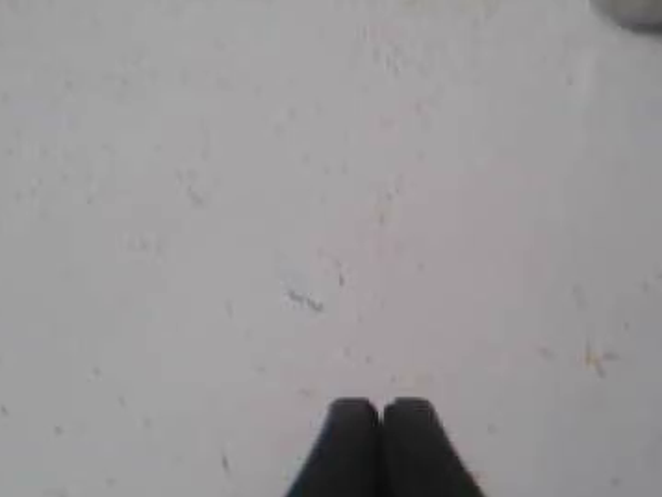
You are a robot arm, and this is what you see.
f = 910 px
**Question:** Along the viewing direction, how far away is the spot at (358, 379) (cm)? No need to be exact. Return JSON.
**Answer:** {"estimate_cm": 31}

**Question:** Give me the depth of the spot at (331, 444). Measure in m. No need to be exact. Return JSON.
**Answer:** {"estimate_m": 0.10}

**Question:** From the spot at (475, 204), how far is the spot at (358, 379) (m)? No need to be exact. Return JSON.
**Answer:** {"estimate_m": 0.10}

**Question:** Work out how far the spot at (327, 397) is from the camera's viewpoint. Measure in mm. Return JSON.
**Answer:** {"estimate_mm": 306}

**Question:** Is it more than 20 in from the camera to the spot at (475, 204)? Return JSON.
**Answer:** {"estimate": false}

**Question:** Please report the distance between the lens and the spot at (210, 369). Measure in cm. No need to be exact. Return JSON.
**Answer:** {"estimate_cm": 32}

